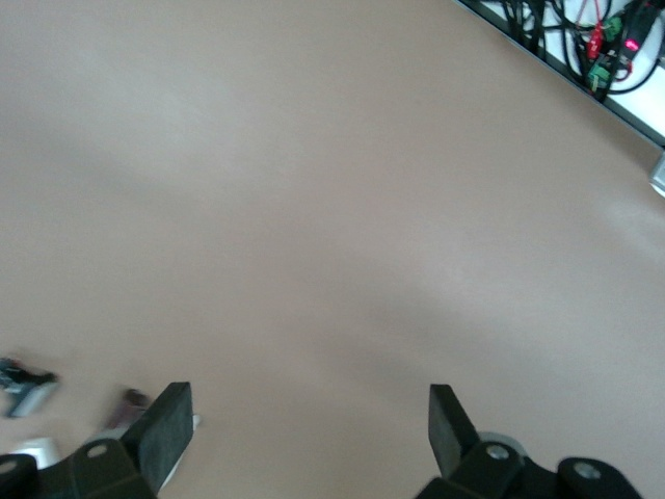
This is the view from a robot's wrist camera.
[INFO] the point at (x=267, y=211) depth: 46.4 cm
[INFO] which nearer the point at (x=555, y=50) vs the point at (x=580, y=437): the point at (x=555, y=50)
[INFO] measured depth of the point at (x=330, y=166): 46.4 cm
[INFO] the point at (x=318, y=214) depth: 47.1 cm
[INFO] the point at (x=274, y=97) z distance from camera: 44.8 cm
